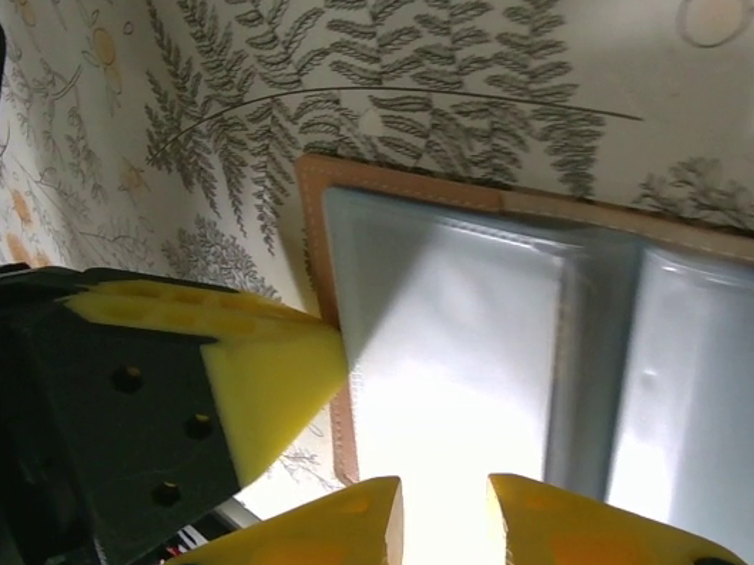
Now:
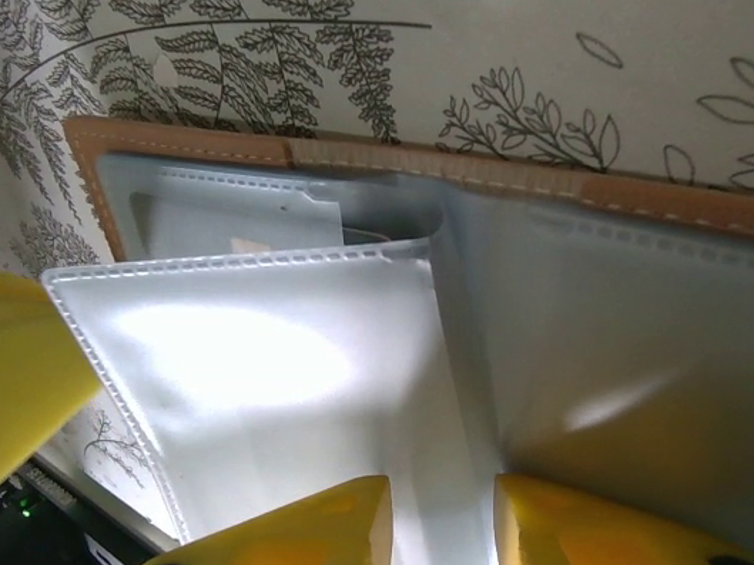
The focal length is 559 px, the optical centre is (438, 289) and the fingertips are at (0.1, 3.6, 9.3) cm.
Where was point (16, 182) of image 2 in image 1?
[185, 195]
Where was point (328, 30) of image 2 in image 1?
[543, 110]
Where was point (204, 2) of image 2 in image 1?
[426, 74]
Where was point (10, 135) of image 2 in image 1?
[192, 157]
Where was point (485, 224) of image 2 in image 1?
[664, 274]
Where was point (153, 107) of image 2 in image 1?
[351, 149]
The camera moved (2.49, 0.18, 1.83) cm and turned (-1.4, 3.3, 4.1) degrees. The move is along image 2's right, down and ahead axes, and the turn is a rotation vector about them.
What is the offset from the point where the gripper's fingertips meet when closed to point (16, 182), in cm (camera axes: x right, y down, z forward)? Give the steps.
Match in image 1: (185, 195)
Lens distortion: small
Without the rotation = (185, 195) rotated by (1.4, -3.3, -4.1) degrees = (137, 198)
Shift in x = 137 - 16 = 121 px
Pixels from centre = 137 - 438 = -301 px
Depth = (focal length · move right - pixels from centre · move ahead) / shift = (559 · 2.49 - (-301) · 1.83) / 121 = (1391.91 - (-550.83)) / 121 = 1942.74 / 121 = 16.1 cm
Right of the camera ≈ -12.4 cm
Down from the camera ≈ -3.1 cm
Offset = (right, down, depth) - fingertips = (-12.4, -3.1, 16.1) - (0.1, 3.6, 9.3) = (-12.5, -6.7, 6.8) cm
Would the fingertips close on that exact spot? no
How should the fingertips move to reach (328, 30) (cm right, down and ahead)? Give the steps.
Match in image 1: (543, 110)
Lens distortion: small
Without the rotation = (543, 110) rotated by (1.4, -3.3, -4.1) degrees = (497, 90)
Shift in x = 497 - 328 = 169 px
Pixels from centre = 497 - 438 = 59 px
Depth = (focal length · move right - pixels from centre · move ahead) / shift = (559 · 2.49 - 59 · 1.83) / 169 = (1391.91 - 107.97) / 169 = 1283.94 / 169 = 7.6 cm
Right of the camera = (x - centre x) · depth / focal length = (328 - 438) · 7.6 / 559 = -1.5 cm
Down from the camera = (y - centre y) · depth / focal length = (30 - 289) · 7.6 / 559 = -3.5 cm
Offset = (right, down, depth) - fingertips = (-1.5, -3.5, 7.6) - (0.1, 3.6, 9.3) = (-1.6, -7.1, -1.7) cm
Would the fingertips close on that exact spot? no
